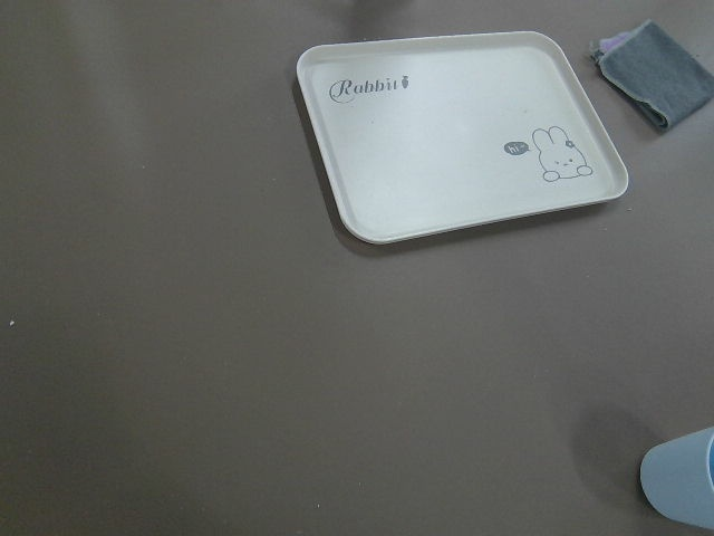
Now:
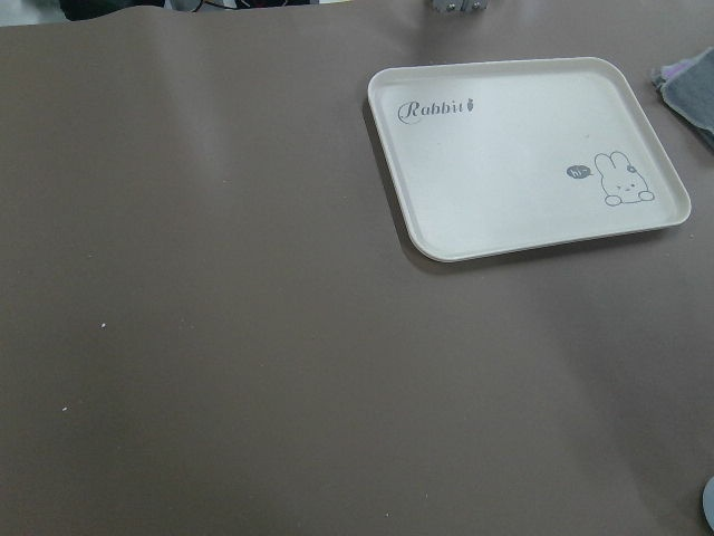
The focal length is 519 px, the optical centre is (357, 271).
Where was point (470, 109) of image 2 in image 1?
[405, 87]
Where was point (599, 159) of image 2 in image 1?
[537, 134]
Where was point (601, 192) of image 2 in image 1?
[539, 168]
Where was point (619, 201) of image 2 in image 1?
[557, 176]
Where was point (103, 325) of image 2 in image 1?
[11, 323]
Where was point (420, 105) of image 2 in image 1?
[352, 83]
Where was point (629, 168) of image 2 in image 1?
[567, 142]
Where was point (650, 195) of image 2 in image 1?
[589, 170]
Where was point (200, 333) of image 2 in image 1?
[118, 328]
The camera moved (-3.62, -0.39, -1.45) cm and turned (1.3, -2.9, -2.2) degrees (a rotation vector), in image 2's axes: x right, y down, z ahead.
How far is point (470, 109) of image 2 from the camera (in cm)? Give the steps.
In image 1: (405, 87)
Lens distortion: small
With the camera's turn undone = (405, 87) rotated by (-1.3, 2.9, 2.2) degrees = (438, 102)
Parallax in x = 438 - 470 = -32 px
Pixels from centre = 438 - 357 = 81 px
Depth = (focal length * move right - pixels from centre * move ahead) / parallax = (519 * (-3.62) - 81 * (-1.45)) / (-32) = (-1878.78 - (-117.45)) / (-32) = -1761.33 / (-32) = 55.0 cm
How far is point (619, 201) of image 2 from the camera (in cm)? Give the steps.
In image 1: (557, 176)
Lens distortion: small
With the camera's turn undone = (557, 176) rotated by (-1.3, 2.9, 2.2) degrees = (590, 195)
Parallax in x = 590 - 619 = -29 px
Pixels from centre = 590 - 357 = 233 px
Depth = (focal length * move right - pixels from centre * move ahead) / parallax = (519 * (-3.62) - 233 * (-1.45)) / (-29) = (-1878.78 - (-337.85)) / (-29) = -1540.93 / (-29) = 53.1 cm
